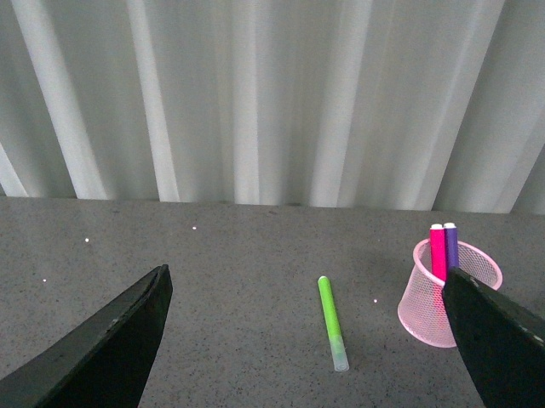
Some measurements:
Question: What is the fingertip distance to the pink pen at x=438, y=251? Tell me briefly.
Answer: approx 30.4 cm

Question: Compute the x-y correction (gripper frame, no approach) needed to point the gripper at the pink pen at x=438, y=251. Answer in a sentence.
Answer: Move the gripper 16.6 cm right and 14.7 cm down.

